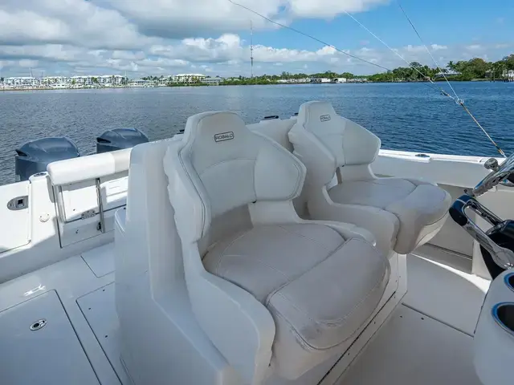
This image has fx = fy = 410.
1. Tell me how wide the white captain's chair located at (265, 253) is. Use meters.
It measures about 0.545 m.
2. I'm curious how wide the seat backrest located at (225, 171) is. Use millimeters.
Best guess: 453 mm.
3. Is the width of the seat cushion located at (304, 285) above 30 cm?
Yes.
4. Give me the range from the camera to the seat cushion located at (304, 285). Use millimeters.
That's 1177 mm.
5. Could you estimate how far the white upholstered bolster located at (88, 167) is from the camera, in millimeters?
Roughly 2231 mm.
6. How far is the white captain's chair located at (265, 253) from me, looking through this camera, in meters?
Roughly 1.342 m.
